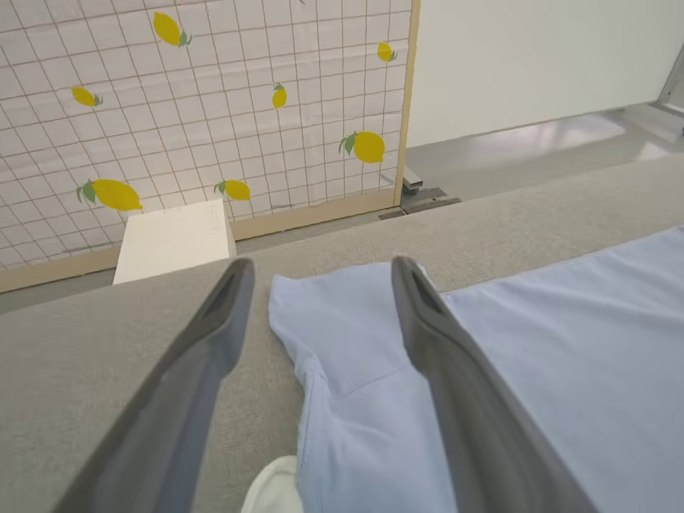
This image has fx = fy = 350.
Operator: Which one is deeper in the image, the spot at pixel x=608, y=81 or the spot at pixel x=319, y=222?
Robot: spot at pixel x=608, y=81
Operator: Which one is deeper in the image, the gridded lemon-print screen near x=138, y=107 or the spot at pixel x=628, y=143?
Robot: spot at pixel x=628, y=143
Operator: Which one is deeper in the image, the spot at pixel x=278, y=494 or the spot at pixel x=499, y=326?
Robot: spot at pixel x=499, y=326
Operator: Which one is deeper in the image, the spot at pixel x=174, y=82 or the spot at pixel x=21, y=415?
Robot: spot at pixel x=174, y=82
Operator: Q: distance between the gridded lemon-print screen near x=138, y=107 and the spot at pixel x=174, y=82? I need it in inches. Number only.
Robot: 3.4
